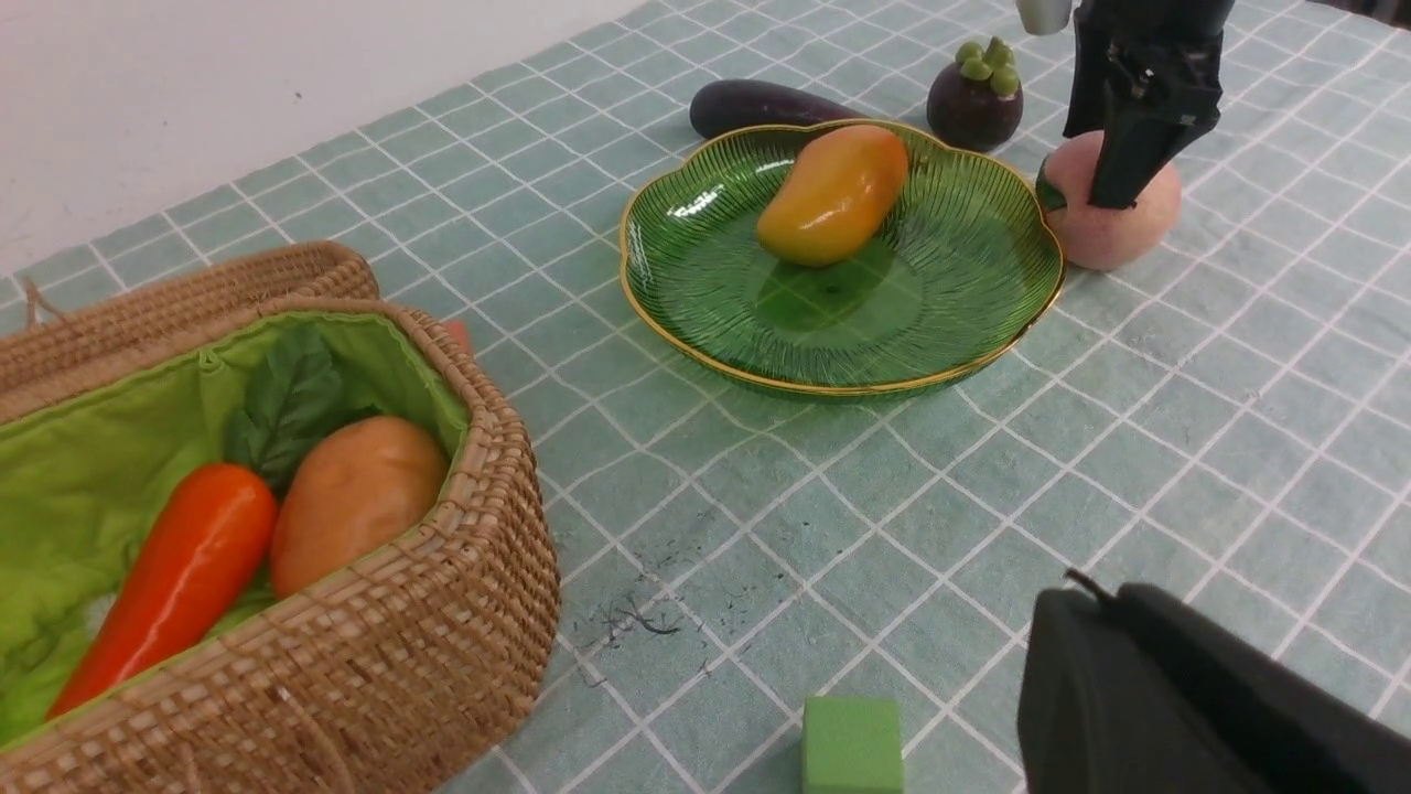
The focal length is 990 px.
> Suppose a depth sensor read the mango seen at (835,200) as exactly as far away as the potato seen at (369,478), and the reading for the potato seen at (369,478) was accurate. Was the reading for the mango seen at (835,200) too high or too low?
Too low
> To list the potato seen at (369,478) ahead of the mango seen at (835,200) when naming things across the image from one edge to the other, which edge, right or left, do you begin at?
Left
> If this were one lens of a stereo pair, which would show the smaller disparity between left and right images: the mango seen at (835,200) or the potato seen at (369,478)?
The mango
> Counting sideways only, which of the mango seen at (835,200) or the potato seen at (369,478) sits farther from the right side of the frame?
The potato
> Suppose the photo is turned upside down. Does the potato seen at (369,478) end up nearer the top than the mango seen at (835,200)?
Yes
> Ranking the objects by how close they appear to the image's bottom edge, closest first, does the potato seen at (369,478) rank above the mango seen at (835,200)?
Yes
